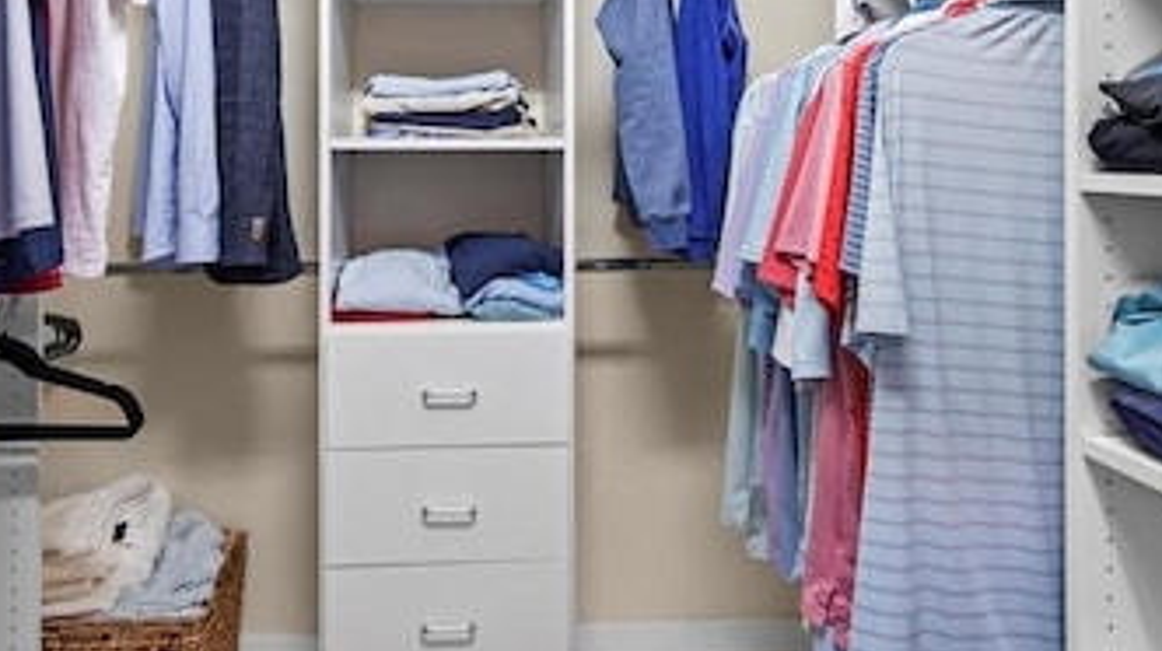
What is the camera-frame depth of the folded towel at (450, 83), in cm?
210.0
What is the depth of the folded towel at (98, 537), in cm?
198.8
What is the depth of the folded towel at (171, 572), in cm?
201.4
